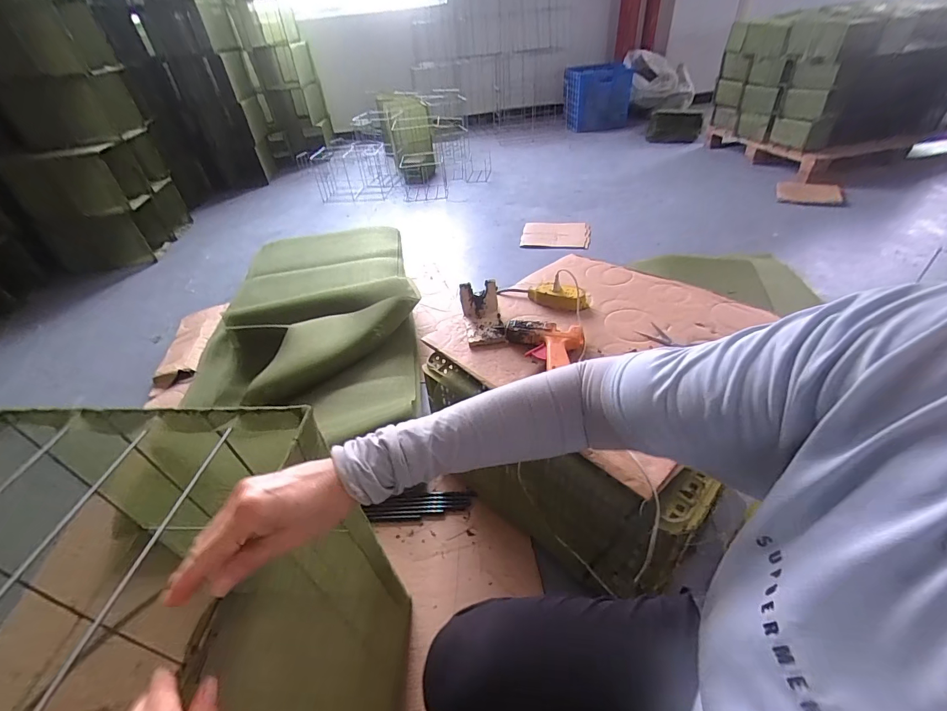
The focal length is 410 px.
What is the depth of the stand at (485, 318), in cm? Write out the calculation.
Edge pixels: (468, 282), (479, 346)
Actual size: about 14.4 cm
Apparent size = sqrt((479 - 468)^2 + (346 - 282)^2) = 65 px
Distance = focal length * actual size / apparent size = 410 * 14.4 / 65 = 90.8 cm
